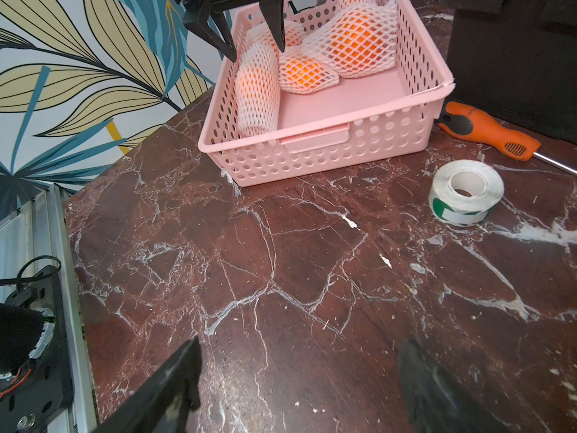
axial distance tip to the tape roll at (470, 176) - 15.3 centimetres
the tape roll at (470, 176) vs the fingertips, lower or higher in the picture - higher
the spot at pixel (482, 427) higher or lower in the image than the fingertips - lower
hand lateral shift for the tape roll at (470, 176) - 15.8 centimetres right
